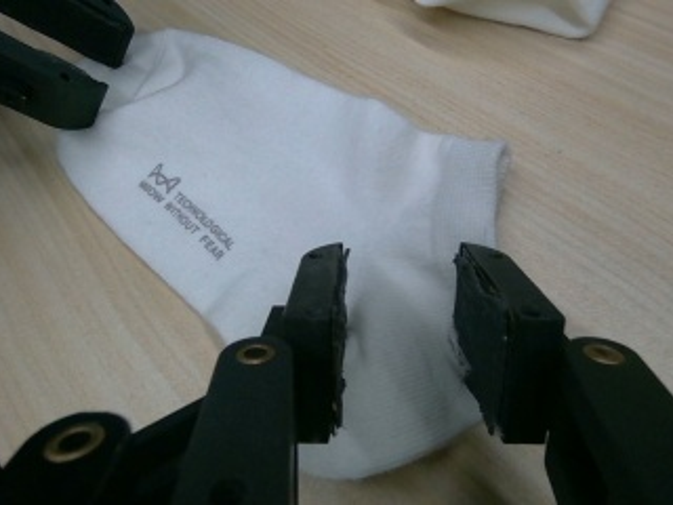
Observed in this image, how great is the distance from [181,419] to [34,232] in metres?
0.12

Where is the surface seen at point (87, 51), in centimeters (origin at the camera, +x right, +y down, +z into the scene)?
(-9.1, -7.3, 17.1)

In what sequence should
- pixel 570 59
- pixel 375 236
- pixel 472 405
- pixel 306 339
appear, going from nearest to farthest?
pixel 306 339, pixel 472 405, pixel 375 236, pixel 570 59

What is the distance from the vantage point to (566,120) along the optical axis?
5.17 inches

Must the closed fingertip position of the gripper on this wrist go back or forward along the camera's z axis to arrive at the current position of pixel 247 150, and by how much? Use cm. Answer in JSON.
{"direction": "forward", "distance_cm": 3.4}

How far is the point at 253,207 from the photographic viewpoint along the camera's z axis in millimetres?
138

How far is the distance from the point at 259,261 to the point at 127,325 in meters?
0.04

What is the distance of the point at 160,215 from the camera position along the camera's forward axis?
14.5 cm

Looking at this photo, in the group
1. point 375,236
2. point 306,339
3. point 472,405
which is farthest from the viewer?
point 375,236

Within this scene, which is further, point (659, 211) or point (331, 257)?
point (659, 211)

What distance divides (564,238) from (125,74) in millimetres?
162

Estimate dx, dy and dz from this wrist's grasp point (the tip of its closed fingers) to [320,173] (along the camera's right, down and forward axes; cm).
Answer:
(-1.9, -3.0, 2.4)

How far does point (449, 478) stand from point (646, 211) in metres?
0.08

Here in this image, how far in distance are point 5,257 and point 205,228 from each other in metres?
0.07

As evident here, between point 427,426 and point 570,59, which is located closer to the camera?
point 427,426

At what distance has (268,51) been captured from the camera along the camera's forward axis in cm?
17.1

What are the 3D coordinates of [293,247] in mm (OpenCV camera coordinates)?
(-11, -1, 118)

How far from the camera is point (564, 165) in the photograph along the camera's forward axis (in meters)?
0.12

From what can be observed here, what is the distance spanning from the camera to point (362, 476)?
0.324ft

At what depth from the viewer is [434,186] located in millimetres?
125

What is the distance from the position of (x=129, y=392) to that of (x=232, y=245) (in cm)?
4.7

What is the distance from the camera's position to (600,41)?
0.466ft

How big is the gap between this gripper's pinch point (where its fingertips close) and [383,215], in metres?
0.02

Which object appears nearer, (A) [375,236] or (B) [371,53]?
(A) [375,236]

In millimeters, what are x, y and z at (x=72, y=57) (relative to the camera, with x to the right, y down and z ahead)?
(-107, -79, 190)

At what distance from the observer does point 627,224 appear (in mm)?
114

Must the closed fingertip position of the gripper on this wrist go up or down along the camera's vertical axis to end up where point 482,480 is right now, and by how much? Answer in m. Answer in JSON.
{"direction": "down", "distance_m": 0.042}
